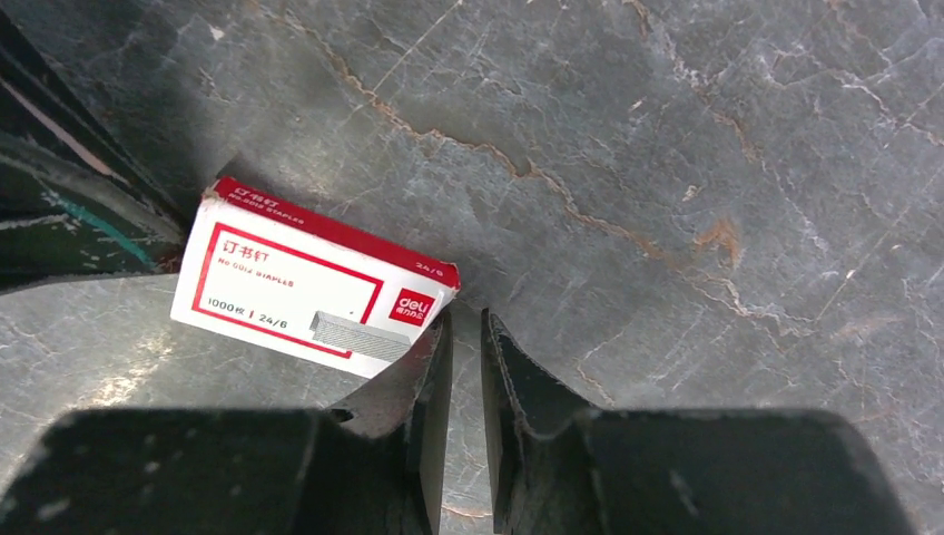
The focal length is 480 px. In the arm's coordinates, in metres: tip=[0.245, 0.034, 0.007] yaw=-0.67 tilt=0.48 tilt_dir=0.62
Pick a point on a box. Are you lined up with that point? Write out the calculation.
Box: pixel (296, 284)
Spot straight below the gripper: (463, 317)
Offset right in the image ≈ -0.045 m
Offset up in the image ≈ 0.022 m
Image right, in the arm's axes = (cos(yaw), sin(yaw)) = (cos(-0.67), sin(-0.67)) = (0.784, -0.621)
Image up, in the arm's axes = (-sin(yaw), cos(yaw)) = (0.621, 0.784)
Move = offset right × image right + offset up × image up = -0.045 × (0.784, -0.621) + 0.022 × (0.621, 0.784) = (-0.022, 0.045) m
Target = tip + move = (0.245, 0.034) + (-0.022, 0.045) = (0.223, 0.079) m
Distance to move = √((-0.022)² + 0.045²) = 0.050 m
Lined up (within 0.02 m)? 0.050 ≥ 0.02, so no
